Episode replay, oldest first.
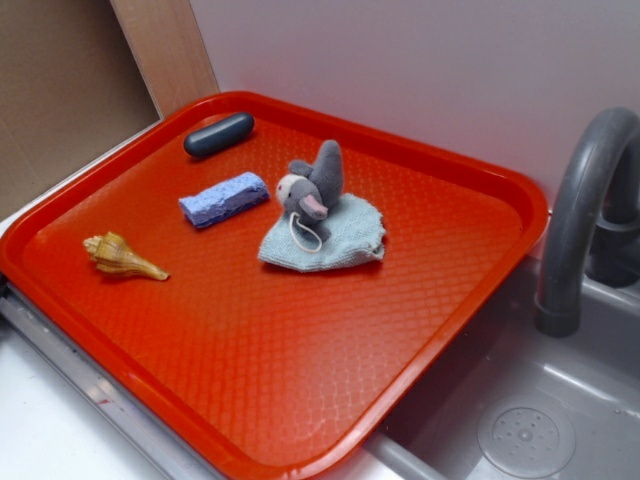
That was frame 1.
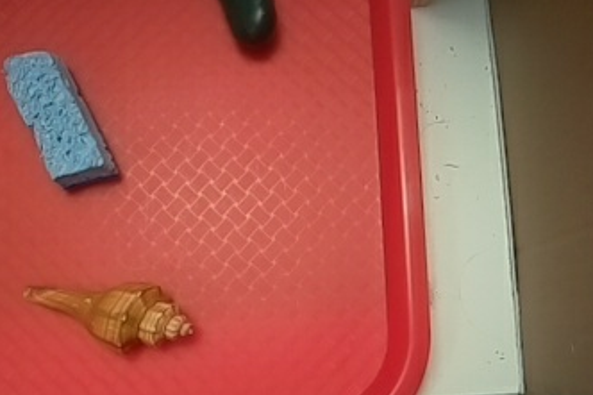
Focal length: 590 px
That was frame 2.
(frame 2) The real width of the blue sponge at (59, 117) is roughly 2.7 centimeters.
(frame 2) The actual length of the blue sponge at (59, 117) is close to 6.8 centimeters.
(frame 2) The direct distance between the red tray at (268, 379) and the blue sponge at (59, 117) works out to 15.6 centimeters.
